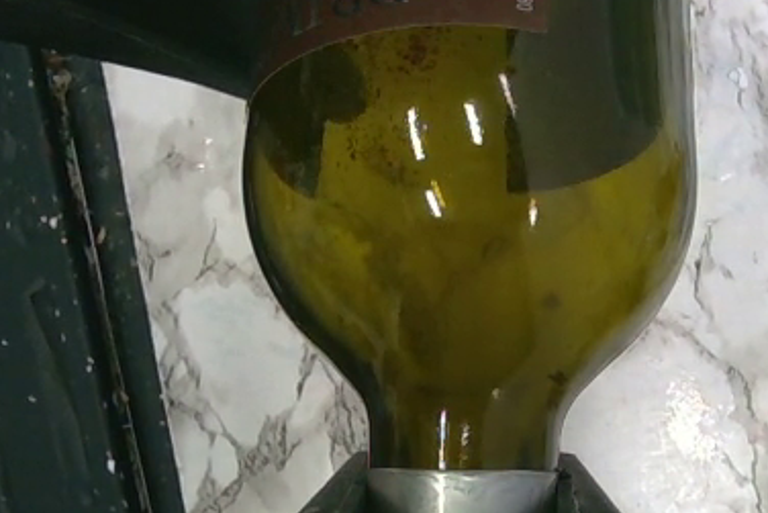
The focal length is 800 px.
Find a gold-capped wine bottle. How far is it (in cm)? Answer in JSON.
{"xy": [468, 162], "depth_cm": 10.2}
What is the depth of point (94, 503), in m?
0.28
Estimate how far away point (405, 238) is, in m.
0.10
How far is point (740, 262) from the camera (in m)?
0.27
